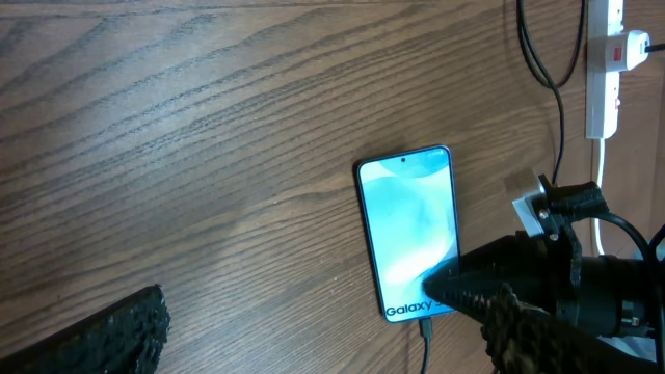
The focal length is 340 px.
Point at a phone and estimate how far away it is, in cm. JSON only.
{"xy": [402, 180], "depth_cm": 27.9}
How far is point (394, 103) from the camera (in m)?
0.289
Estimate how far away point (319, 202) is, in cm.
25.9
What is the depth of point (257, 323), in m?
0.242
